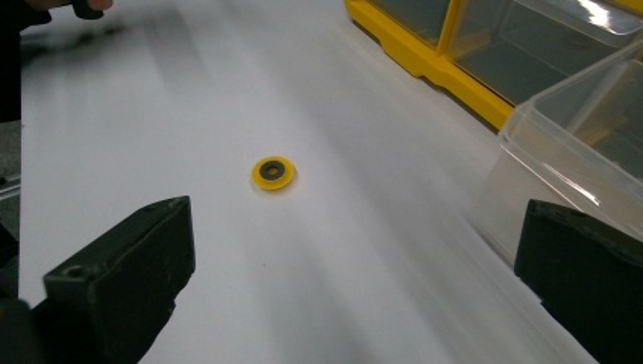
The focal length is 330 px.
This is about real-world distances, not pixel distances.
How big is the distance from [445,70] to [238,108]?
17.5cm

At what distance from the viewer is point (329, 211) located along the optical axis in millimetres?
218

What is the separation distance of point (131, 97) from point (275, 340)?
249 millimetres

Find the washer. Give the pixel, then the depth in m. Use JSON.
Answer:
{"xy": [273, 173], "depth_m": 0.235}

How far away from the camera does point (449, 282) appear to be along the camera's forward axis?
188 millimetres

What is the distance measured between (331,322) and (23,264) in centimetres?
19.2

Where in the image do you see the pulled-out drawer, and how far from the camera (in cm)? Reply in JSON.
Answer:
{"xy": [577, 152], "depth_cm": 11.3}

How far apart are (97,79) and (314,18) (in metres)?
0.23

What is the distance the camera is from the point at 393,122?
267mm

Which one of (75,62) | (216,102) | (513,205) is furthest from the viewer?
(75,62)

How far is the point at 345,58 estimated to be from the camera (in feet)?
1.06

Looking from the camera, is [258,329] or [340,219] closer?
[258,329]

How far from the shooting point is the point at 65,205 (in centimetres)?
22.7

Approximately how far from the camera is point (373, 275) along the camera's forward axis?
0.19 metres

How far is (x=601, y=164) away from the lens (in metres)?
0.11

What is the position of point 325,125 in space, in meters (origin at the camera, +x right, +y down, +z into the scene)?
(0.003, -0.046, 0.267)

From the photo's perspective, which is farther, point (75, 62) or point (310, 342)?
point (75, 62)

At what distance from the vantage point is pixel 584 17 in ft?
0.56

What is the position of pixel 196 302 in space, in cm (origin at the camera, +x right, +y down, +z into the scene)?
(-7.0, 6.8, 18.5)
